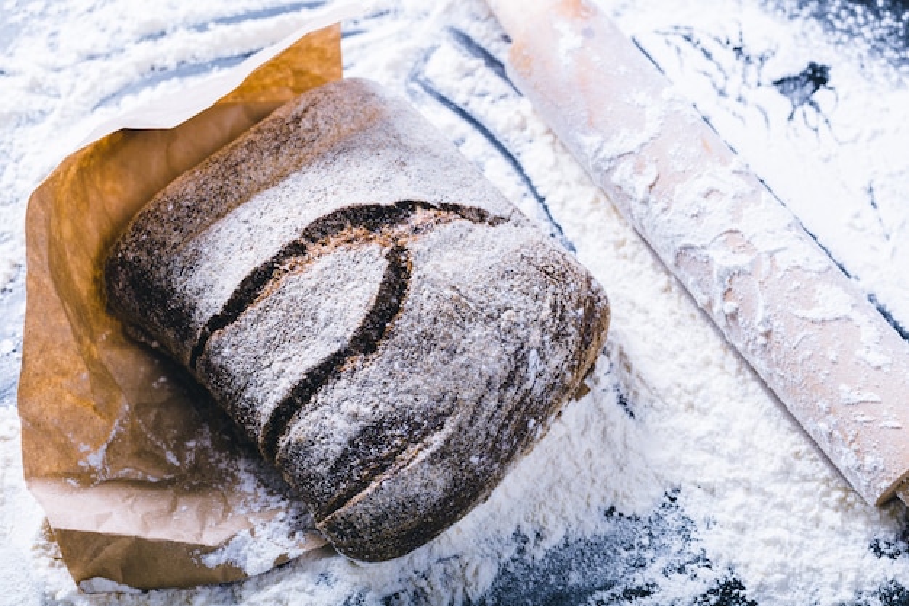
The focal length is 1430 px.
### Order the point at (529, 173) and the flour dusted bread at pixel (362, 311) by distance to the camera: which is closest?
the flour dusted bread at pixel (362, 311)

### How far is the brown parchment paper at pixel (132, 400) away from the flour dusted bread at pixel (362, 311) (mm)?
144 millimetres

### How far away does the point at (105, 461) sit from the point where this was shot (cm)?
72.8 centimetres

